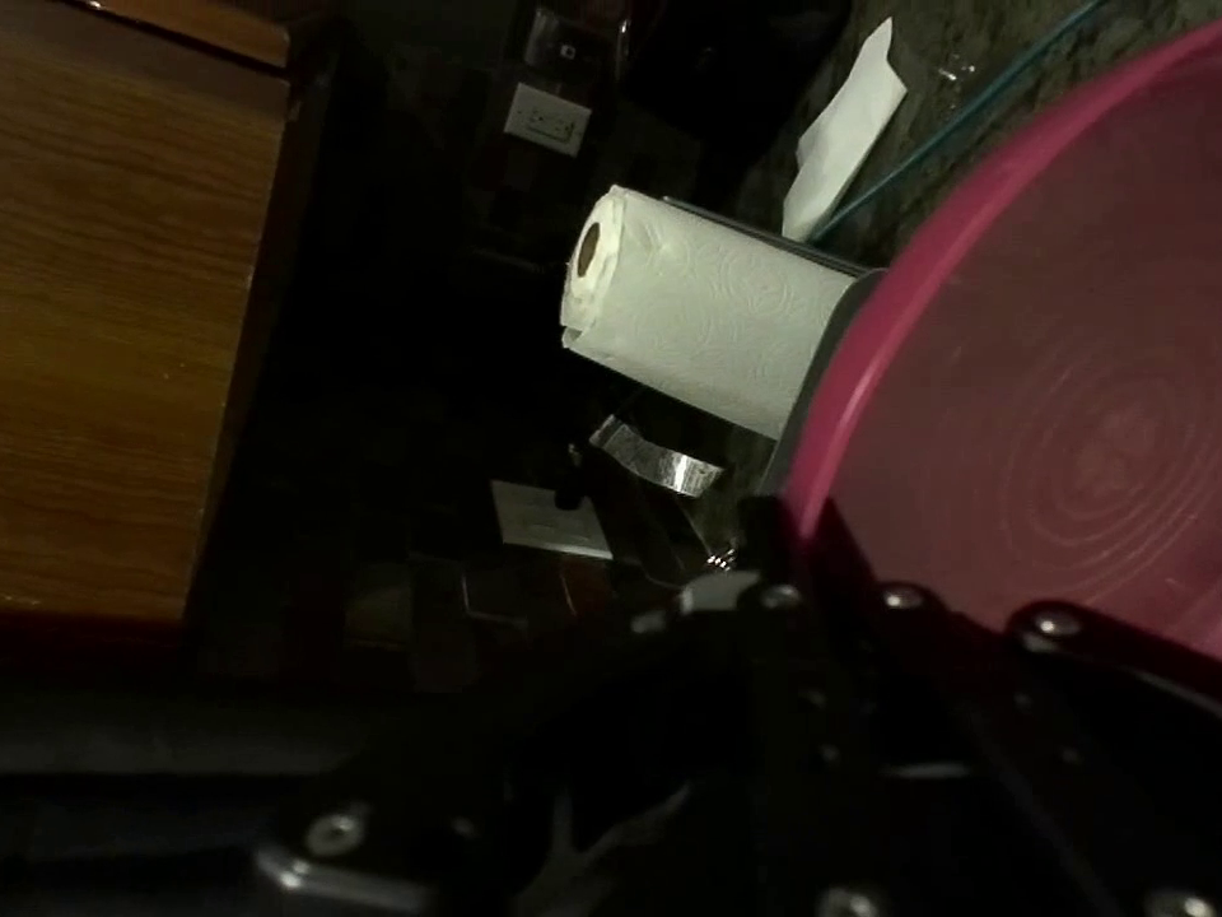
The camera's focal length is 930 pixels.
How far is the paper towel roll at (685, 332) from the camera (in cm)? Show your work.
Actual size ≈ 12.9 cm
Edge pixels: (662, 391), (728, 228)
Apparent size = √((728 − 662)² + (391 − 228)²) = 176 px
Depth = focal length × actual size / apparent size = 930 × 12.9 / 176 = 68.2 cm
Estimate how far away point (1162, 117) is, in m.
0.156
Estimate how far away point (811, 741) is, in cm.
9.1
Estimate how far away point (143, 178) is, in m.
0.501
